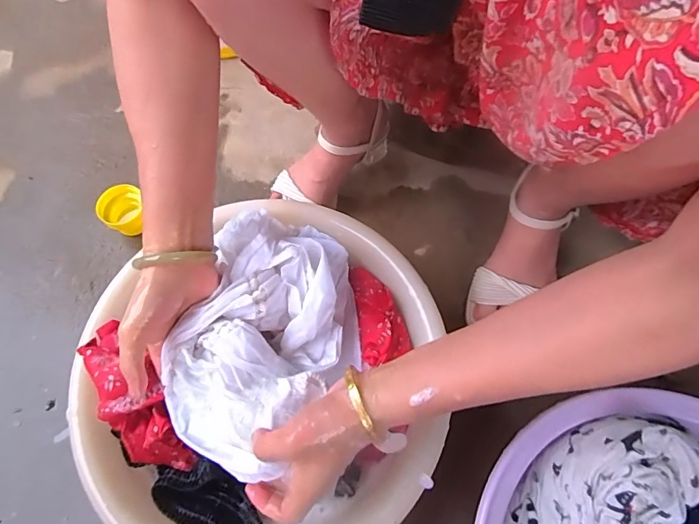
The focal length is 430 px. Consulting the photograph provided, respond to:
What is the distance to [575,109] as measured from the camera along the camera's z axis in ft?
0.640

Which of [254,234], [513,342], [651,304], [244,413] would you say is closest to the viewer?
[651,304]

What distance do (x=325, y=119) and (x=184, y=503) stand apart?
38.6cm

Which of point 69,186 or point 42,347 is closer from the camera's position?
point 42,347

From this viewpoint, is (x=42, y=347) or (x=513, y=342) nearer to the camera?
(x=513, y=342)

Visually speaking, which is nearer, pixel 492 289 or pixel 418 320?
pixel 418 320

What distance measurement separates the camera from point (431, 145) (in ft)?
1.975

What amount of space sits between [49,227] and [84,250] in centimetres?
6.7

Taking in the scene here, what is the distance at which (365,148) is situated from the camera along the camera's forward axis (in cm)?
53.6

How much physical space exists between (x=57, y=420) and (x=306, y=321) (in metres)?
0.339

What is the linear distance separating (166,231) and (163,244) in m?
0.010

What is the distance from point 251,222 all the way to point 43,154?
46.0 centimetres

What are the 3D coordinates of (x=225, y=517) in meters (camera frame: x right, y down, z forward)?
(-0.102, 0.209, 0.342)

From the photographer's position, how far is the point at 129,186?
54.4 centimetres

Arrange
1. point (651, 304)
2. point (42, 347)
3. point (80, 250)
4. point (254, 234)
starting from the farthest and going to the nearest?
point (80, 250) > point (42, 347) > point (254, 234) > point (651, 304)

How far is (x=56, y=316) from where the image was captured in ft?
1.681

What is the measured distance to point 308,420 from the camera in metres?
0.286

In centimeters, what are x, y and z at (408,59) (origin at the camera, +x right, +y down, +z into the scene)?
(5.8, -20.7, 44.2)

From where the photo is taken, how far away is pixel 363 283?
1.424 ft

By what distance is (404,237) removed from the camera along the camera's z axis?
0.579 m

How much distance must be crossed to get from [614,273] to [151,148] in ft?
1.035

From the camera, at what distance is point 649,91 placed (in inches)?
5.82

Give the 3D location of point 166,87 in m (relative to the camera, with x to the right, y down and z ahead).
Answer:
(-0.133, -0.126, 0.300)
